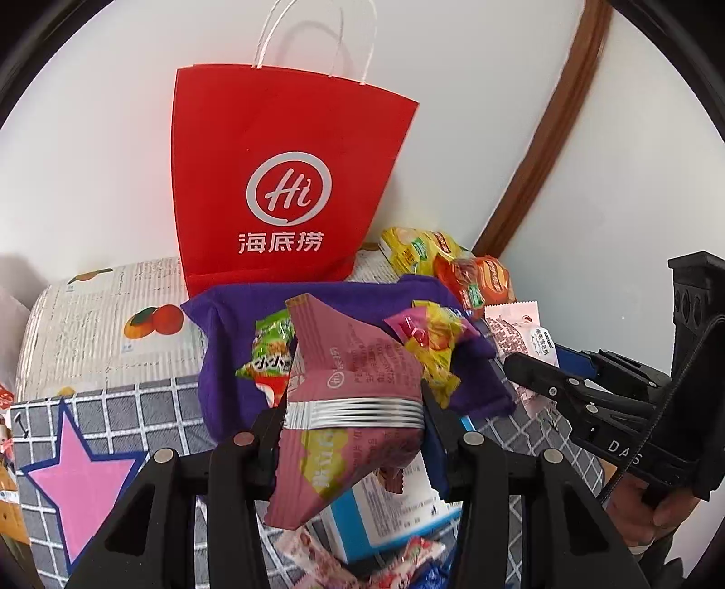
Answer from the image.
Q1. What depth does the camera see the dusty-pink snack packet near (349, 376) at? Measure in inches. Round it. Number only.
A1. 3

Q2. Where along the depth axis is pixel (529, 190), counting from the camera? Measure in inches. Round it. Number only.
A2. 21

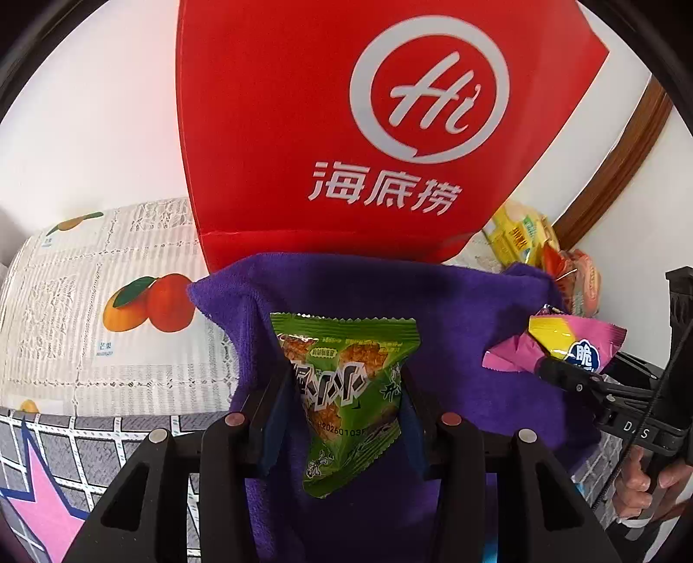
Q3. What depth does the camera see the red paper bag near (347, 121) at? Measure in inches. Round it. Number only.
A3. 4

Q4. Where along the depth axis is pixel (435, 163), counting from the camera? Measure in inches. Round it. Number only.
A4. 5

